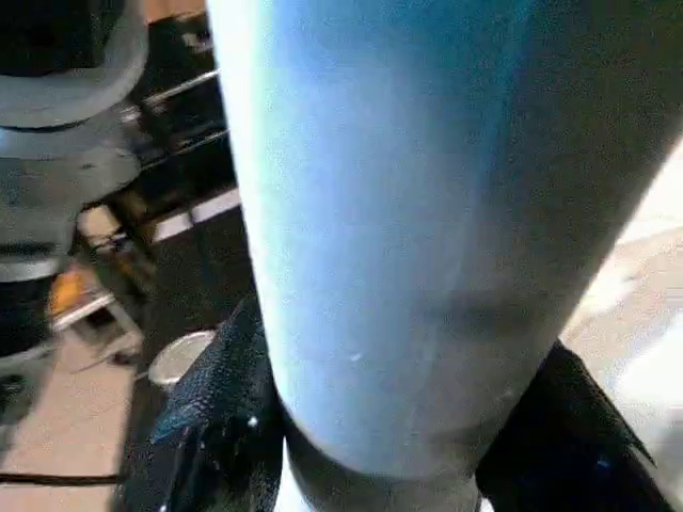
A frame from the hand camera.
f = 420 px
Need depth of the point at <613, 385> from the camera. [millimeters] About 253 millimeters.
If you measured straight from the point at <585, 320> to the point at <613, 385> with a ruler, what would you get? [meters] About 0.061 meters.
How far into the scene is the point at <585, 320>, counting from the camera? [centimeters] About 30.3 centimeters.
